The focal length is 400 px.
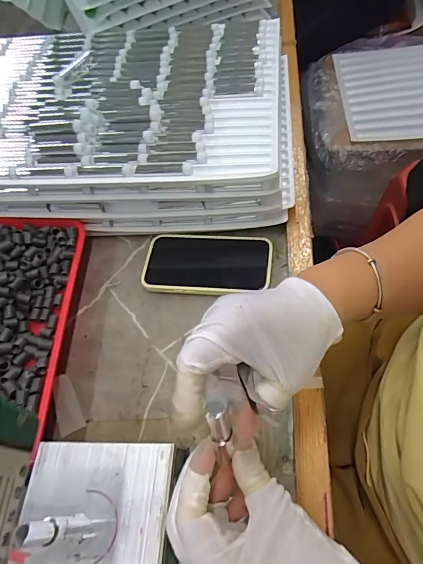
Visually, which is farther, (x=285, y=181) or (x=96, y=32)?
(x=96, y=32)

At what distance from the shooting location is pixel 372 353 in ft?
1.44

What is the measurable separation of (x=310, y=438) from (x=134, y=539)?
0.16m

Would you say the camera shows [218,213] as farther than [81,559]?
Yes

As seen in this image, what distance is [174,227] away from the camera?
0.49 meters

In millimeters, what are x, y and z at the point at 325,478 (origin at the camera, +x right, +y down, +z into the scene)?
(97, 163, 333)

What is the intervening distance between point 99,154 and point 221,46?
249 millimetres

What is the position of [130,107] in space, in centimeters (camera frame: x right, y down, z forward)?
(-9.5, -21.0, 47.0)

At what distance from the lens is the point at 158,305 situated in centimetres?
46.8

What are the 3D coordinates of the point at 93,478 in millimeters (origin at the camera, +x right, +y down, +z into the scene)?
(-93, 158, 342)

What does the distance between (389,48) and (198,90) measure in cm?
76.3

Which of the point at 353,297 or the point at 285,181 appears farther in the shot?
the point at 285,181

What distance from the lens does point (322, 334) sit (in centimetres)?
26.1

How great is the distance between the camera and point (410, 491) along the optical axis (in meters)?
0.30

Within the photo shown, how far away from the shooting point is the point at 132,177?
1.405ft

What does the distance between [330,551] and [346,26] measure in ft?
3.74

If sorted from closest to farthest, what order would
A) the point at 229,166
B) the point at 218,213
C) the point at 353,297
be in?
the point at 353,297
the point at 229,166
the point at 218,213

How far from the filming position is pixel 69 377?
438mm

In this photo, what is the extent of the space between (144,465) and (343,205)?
0.83 metres

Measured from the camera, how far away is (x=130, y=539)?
317mm

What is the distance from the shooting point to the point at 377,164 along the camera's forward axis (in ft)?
2.64

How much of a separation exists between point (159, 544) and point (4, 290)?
0.31 metres

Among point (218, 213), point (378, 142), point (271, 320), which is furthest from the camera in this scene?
point (378, 142)
